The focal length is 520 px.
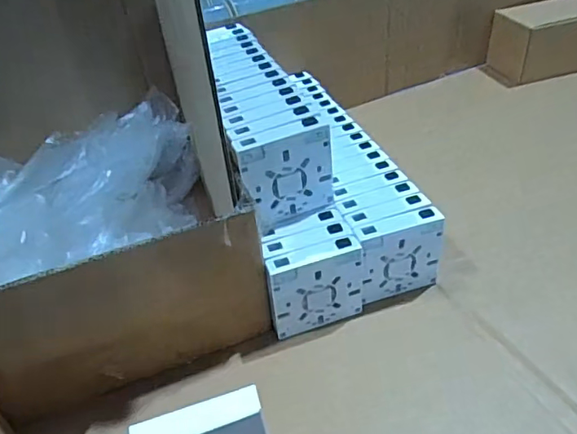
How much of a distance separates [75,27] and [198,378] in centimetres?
38.2

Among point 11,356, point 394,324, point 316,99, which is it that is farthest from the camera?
point 316,99

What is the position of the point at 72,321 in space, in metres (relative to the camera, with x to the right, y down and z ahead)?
(-0.169, 0.082, 0.405)

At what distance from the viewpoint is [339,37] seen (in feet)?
2.552

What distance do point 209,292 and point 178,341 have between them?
0.059 meters

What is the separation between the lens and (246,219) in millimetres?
407

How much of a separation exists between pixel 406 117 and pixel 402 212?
1.158 ft

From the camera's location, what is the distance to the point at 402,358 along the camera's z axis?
46.6 centimetres

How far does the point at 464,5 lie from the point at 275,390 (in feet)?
2.245

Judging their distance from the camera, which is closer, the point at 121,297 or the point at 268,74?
the point at 121,297

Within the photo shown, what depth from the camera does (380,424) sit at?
422 mm

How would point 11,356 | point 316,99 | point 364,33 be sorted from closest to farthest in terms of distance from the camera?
point 11,356 → point 316,99 → point 364,33

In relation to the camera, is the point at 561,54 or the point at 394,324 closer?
the point at 394,324

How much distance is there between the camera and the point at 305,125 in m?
0.453

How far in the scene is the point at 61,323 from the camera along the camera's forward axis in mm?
402

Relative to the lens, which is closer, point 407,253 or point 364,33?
point 407,253

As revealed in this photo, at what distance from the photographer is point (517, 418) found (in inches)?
16.46

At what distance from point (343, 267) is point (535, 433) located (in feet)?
0.656

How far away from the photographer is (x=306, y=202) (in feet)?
1.609

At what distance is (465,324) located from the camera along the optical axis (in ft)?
1.589

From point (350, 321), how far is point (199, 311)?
0.149m

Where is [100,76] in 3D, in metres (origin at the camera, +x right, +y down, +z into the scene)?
(-0.213, -0.159, 0.587)

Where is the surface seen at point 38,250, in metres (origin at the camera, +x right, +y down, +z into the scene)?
(-0.239, 0.032, 0.496)
